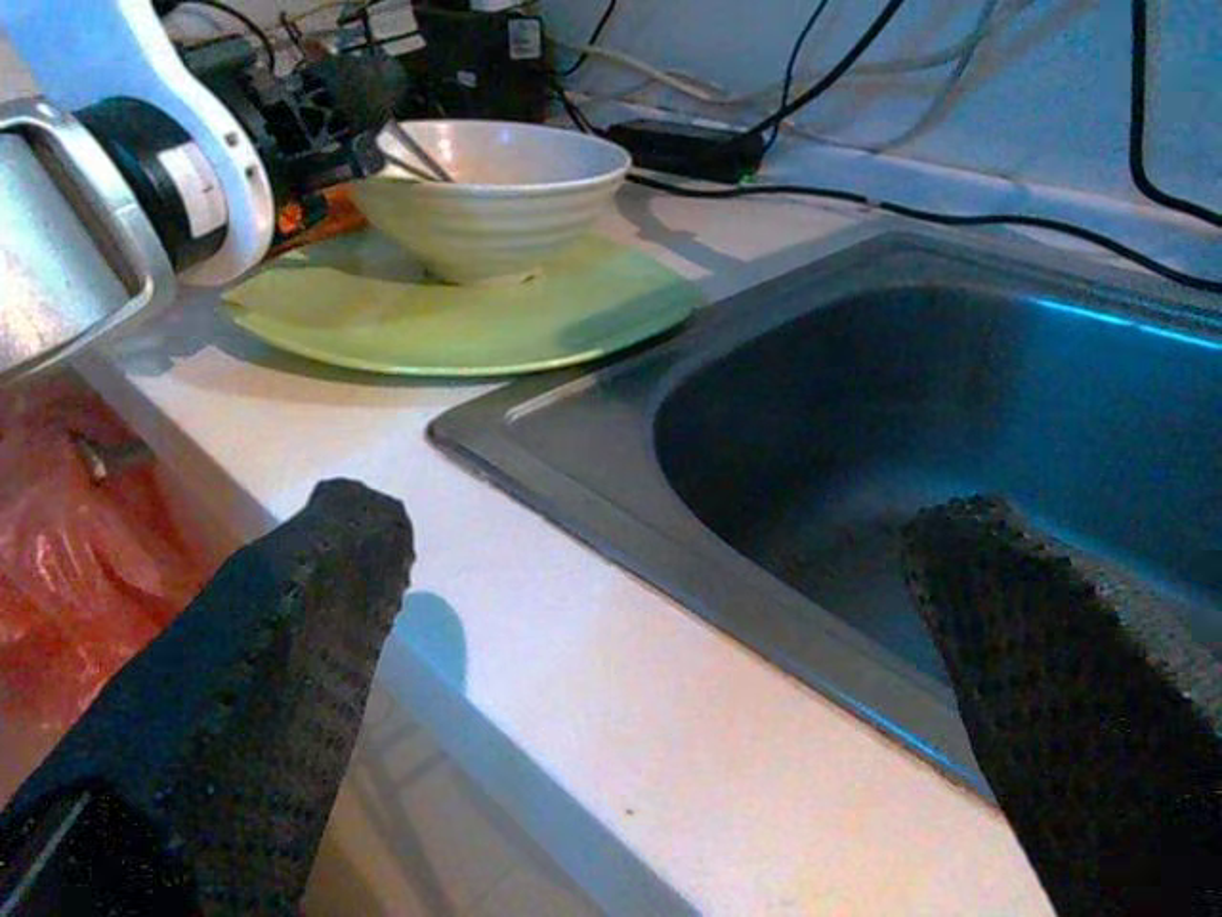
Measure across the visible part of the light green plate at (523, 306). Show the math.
Actual size ≈ 22.4 cm
Endpoints: (226, 297), (689, 312)
Size in the image = √((689 - 226)² + (312 - 297)²) = 463 px
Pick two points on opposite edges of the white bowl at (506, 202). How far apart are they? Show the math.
Actual size ≈ 12.3 cm
Endpoints: (358, 202), (608, 202)
Size in the image = 608 - 358 = 250 px
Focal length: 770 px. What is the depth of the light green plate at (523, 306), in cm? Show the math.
Distance = focal length × actual size / size in the image = 770 × 22.4 / 463 = 37.3 cm
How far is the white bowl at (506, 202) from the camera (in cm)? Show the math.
Distance = focal length × actual size / size in the image = 770 × 12.3 / 250 = 37.9 cm
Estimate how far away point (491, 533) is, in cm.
25.0
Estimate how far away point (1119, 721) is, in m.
0.065
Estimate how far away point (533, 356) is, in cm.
34.1
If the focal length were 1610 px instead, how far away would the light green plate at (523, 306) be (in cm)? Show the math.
Distance = focal length × actual size / size in the image = 1610 × 22.4 / 463 = 77.9 cm
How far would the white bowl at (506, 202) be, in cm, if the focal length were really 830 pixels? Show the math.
Distance = focal length × actual size / size in the image = 830 × 12.3 / 250 = 40.8 cm
